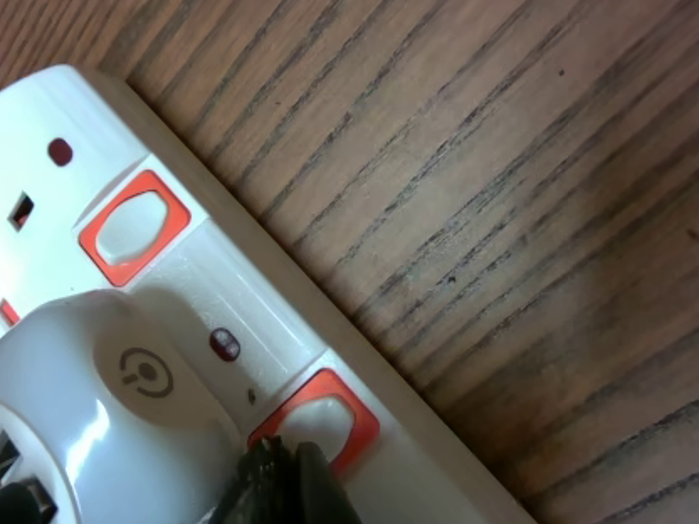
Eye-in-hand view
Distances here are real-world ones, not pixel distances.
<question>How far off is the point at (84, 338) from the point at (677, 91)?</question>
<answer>0.105 m</answer>
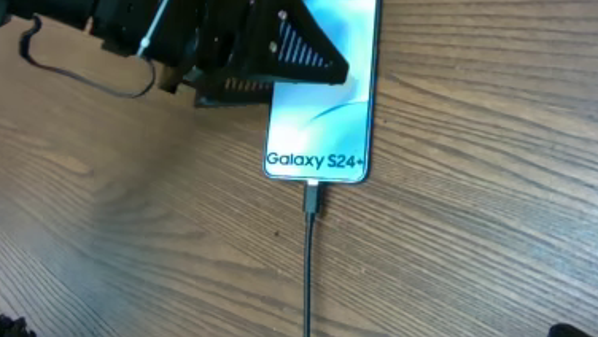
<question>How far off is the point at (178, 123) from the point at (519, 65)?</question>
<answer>0.296 m</answer>
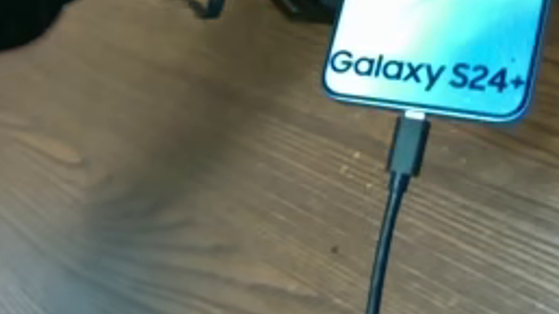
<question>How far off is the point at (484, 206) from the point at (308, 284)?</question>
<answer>0.112 m</answer>
